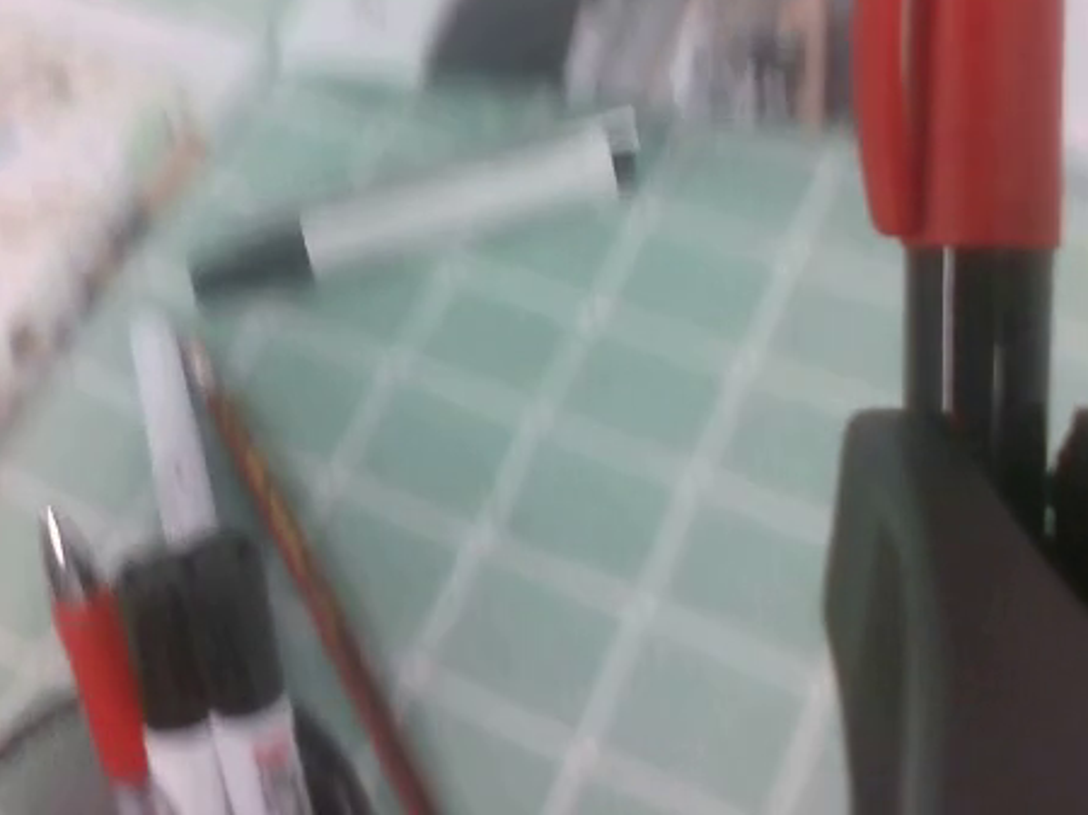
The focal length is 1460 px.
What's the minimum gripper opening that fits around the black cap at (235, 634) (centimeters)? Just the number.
1.4

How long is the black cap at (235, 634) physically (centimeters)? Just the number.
3.3

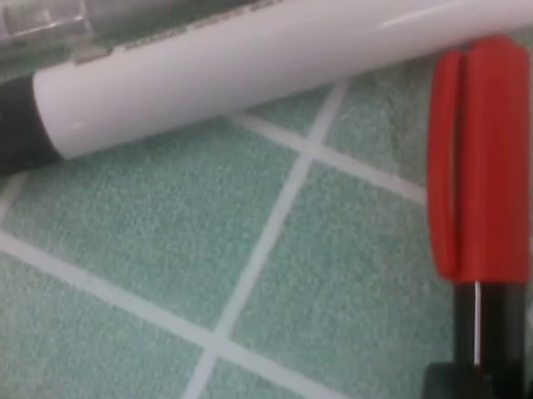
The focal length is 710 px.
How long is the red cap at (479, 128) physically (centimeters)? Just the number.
3.8

